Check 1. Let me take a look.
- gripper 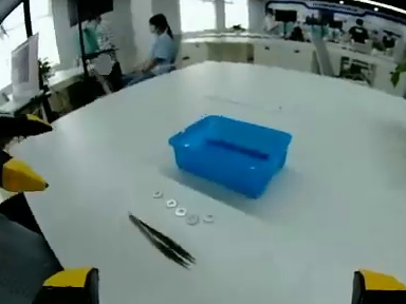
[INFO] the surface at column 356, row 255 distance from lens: 19.1 centimetres
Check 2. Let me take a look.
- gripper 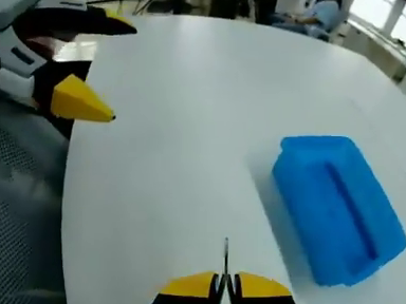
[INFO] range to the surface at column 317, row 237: 18.4 centimetres
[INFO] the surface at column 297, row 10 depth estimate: 335.6 centimetres
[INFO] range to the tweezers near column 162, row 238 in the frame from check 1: 25.0 centimetres
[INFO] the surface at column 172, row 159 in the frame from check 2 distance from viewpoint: 26.2 centimetres
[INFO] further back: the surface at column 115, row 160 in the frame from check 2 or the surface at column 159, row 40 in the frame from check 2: the surface at column 159, row 40 in the frame from check 2
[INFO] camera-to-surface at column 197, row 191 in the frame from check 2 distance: 23.8 centimetres
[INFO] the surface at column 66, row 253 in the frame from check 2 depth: 17.1 centimetres
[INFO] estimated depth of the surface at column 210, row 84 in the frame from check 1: 78.2 centimetres
